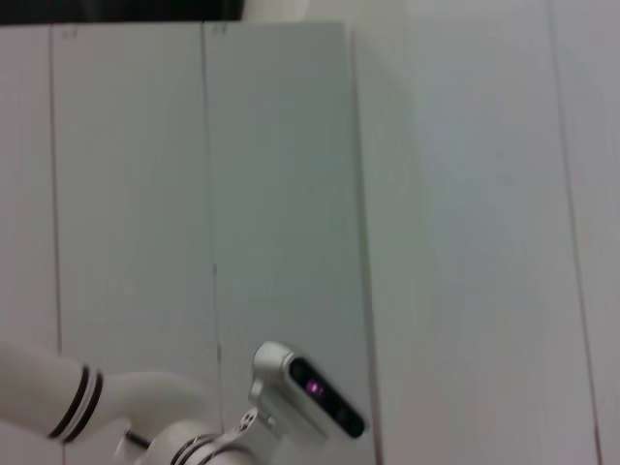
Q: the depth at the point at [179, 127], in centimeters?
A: 137 cm
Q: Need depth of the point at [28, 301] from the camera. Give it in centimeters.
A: 136 cm
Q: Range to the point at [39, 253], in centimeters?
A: 137 cm
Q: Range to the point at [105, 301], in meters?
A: 1.38 m
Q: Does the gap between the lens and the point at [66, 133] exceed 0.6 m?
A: yes
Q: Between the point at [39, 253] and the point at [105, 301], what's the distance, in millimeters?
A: 185 mm
